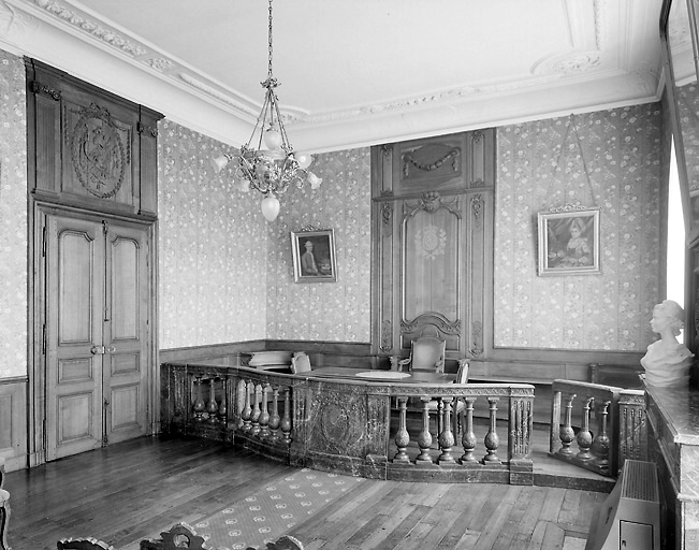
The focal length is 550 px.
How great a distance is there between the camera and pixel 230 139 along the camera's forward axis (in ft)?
29.0

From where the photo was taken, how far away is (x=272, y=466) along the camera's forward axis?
229 inches

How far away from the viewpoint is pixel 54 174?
20.1ft

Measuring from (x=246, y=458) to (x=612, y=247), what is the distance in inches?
213

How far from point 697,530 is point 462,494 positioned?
2986mm

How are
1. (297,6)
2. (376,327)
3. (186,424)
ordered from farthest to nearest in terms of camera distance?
(376,327) > (186,424) > (297,6)

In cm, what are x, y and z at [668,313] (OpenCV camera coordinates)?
(213, 25, 370)

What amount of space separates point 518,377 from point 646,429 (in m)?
3.38

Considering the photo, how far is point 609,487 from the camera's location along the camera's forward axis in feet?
16.5

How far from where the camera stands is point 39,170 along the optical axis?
5.97m

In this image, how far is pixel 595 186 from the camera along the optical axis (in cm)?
754

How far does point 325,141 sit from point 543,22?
4.19 m

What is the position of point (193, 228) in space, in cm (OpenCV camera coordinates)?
(-229, -69, 815)

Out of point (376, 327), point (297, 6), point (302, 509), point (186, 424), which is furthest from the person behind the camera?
point (376, 327)

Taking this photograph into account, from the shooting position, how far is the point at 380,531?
166 inches

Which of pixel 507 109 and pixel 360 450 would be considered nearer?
pixel 360 450

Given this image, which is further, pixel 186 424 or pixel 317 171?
pixel 317 171

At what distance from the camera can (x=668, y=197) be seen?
6715 mm

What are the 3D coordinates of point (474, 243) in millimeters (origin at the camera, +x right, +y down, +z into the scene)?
(1856, -472, 8258)

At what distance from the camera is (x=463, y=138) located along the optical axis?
27.4 ft

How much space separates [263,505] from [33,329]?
3180mm

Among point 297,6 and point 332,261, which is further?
point 332,261

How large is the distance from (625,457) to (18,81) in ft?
23.1
